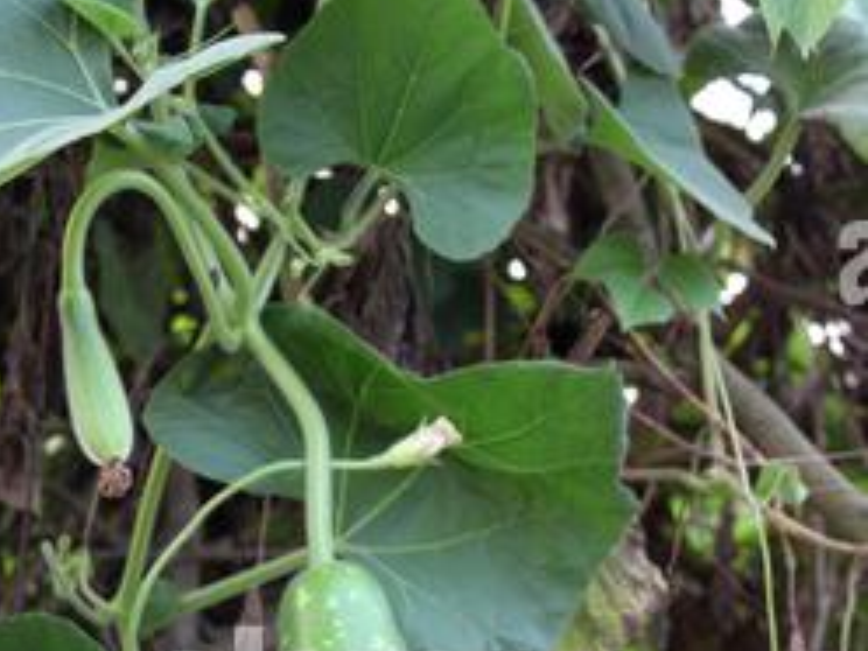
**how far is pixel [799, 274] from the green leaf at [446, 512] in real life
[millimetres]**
600 mm.

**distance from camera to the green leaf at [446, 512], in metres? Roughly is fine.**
1.76 m.

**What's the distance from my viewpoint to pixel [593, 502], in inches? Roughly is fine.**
68 in.

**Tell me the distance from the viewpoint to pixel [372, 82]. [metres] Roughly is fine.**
1.74 m.

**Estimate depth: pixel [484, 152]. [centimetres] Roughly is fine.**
175 cm.

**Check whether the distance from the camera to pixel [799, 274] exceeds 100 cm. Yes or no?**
Yes.

